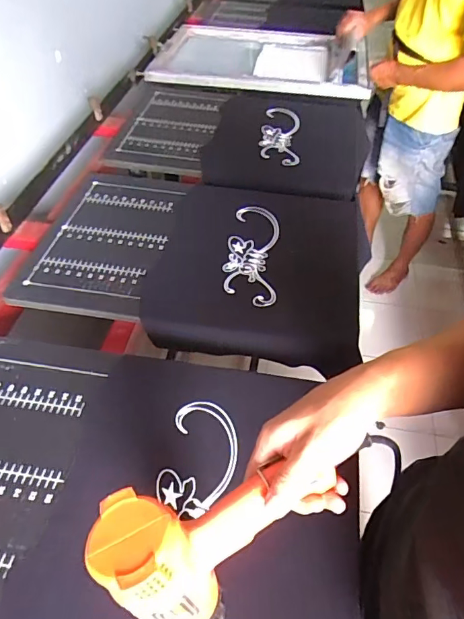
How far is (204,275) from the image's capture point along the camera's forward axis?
834 mm

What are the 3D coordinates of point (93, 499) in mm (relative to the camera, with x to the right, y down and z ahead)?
(-168, 231, 552)

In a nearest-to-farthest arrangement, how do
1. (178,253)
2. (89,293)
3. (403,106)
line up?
(89,293) → (178,253) → (403,106)

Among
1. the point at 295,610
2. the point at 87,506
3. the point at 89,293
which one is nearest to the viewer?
the point at 295,610

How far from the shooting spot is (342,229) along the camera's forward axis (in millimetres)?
935

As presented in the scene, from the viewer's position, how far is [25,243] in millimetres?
953

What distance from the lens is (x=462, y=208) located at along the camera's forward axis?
148.7cm

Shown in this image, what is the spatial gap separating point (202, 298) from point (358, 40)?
1.152 metres

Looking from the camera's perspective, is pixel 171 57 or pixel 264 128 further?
pixel 171 57

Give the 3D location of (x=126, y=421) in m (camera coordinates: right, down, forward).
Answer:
(-0.144, 0.154, 0.628)

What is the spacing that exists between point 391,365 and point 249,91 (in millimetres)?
1234

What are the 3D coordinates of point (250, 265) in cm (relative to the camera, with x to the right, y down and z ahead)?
(3.5, -8.2, 85.3)

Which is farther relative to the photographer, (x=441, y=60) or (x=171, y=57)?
(x=171, y=57)

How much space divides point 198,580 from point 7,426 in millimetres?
401

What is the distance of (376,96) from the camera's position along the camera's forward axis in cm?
145.7

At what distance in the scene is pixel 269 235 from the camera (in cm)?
91.3

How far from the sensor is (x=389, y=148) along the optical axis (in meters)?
1.662

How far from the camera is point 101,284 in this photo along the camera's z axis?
2.674 ft

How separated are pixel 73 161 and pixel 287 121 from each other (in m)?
0.570

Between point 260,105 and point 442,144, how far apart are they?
66.0 cm

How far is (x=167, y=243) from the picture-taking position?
2.942 ft

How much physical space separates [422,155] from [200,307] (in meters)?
1.188
